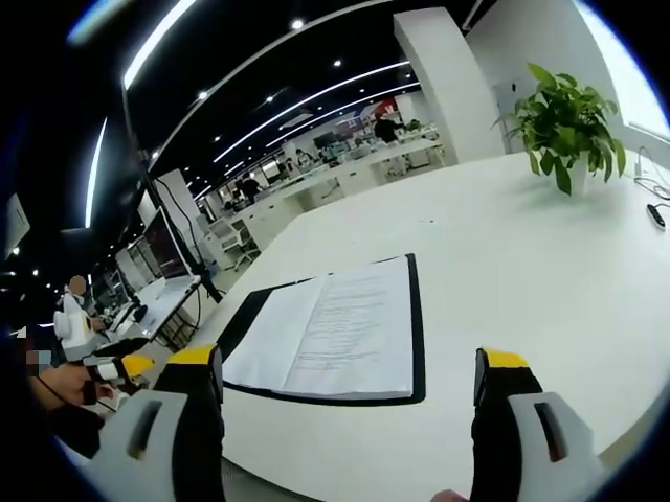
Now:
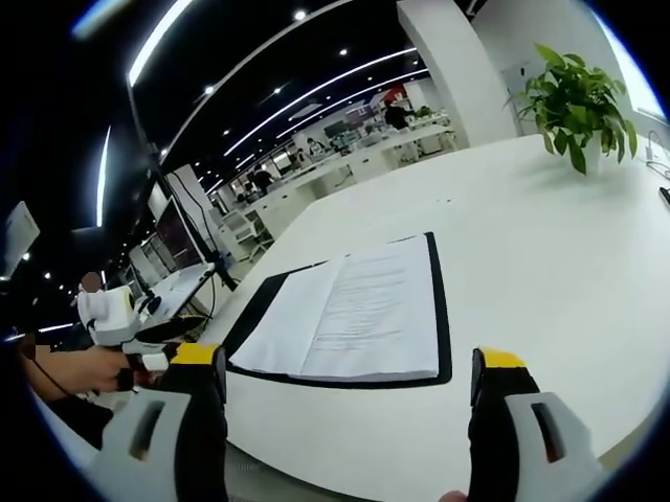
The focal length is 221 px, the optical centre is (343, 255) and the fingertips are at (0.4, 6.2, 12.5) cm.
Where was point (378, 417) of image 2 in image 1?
[356, 433]
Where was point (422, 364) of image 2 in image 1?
[396, 385]
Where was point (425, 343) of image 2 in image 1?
[400, 364]
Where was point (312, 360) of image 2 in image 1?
[294, 377]
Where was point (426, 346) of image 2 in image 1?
[401, 368]
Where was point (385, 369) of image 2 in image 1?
[362, 389]
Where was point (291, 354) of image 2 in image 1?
[274, 371]
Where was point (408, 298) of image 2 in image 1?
[387, 320]
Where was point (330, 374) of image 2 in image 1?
[311, 391]
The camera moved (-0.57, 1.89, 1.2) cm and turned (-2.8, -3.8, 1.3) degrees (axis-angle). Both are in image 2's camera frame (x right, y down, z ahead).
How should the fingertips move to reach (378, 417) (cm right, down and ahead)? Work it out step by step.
In image 1: (356, 433)
Lens distortion: too large to triangulate
Estimated depth: about 19.1 cm
Right of the camera: about 3.8 cm
Down from the camera: about 17.6 cm
From the fingertips = (right, down, depth) - fingertips = (3.8, 17.6, 19.1) - (0.4, 6.2, 12.5) = (3.4, 11.4, 6.6) cm
Would closing now pinch that exact spot? no
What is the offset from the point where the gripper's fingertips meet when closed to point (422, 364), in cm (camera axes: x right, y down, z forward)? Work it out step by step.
In image 1: (396, 385)
Lens distortion: too large to triangulate
Estimated depth: about 21.2 cm
Right of the camera: about 8.6 cm
Down from the camera: about 12.0 cm
From the fingertips = (right, down, depth) - fingertips = (8.6, 12.0, 21.2) - (0.4, 6.2, 12.5) = (8.2, 5.8, 8.7) cm
Would closing now pinch that exact spot? no
